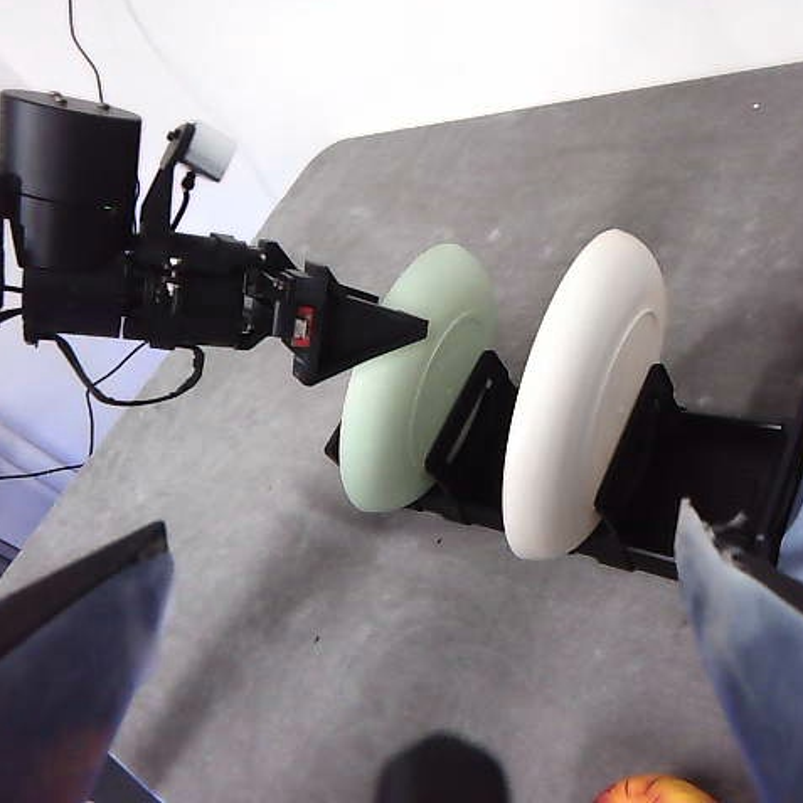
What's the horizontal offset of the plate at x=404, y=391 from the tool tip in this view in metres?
left by 0.015 m
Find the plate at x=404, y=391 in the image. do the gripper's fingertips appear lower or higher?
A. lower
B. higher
A. lower
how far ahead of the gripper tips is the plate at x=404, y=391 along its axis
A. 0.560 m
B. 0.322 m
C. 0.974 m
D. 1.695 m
B. 0.322 m
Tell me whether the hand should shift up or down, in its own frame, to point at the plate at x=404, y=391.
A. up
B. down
B. down
